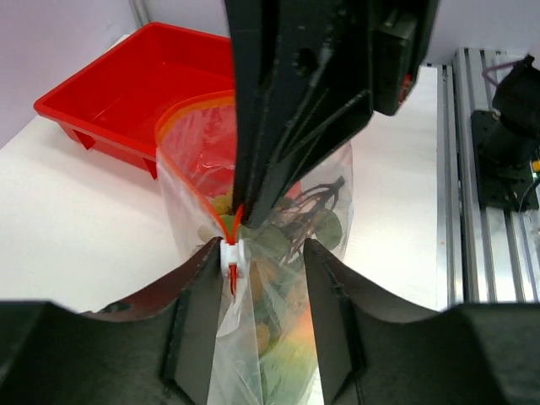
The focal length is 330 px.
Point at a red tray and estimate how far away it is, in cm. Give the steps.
Position in the image: (110, 105)
Edges: (87, 149), (191, 30)
Apparent span = sqrt((191 - 87)^2 + (149 - 30)^2) = 158 px
Actual span: about 28.6 cm
Distance from the camera = focal length * actual span / apparent span = 330 * 28.6 / 158 = 59.7 cm
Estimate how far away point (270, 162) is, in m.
0.13
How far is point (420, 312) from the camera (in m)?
0.07
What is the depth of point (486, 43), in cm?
64.7
